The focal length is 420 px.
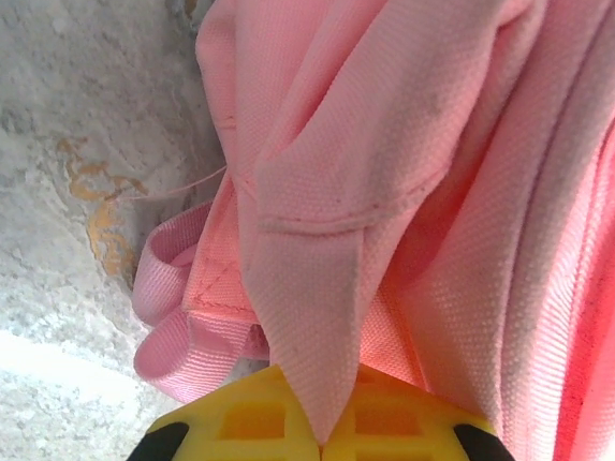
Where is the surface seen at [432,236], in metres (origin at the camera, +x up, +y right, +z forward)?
(-0.001, 0.021, 0.071)

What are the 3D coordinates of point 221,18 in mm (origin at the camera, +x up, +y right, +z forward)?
(54, -22, 106)

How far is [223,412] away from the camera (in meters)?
0.07

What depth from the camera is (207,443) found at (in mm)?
60

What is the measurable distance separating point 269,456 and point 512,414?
4.1 cm

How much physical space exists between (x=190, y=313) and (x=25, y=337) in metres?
0.05

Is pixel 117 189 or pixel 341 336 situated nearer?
pixel 341 336

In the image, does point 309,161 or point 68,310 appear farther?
point 68,310

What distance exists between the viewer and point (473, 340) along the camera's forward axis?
0.211 feet

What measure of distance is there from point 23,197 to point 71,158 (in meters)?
0.02

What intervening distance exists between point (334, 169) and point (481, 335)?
3.3 cm

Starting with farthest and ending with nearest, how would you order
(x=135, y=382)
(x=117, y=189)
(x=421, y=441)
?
(x=135, y=382), (x=117, y=189), (x=421, y=441)

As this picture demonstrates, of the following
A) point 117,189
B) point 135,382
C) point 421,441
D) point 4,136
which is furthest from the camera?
point 135,382

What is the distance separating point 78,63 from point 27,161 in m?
0.03

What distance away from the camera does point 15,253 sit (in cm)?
11.5

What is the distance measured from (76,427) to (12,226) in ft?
0.25

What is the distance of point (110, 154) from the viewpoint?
0.395ft

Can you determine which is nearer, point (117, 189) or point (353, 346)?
point (353, 346)

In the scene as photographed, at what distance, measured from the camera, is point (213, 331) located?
0.385 feet

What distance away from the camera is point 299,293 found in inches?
2.55

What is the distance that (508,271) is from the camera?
0.197ft

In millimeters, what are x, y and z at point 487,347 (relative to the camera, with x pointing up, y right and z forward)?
(-18, 27, 63)

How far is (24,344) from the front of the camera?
0.409 feet
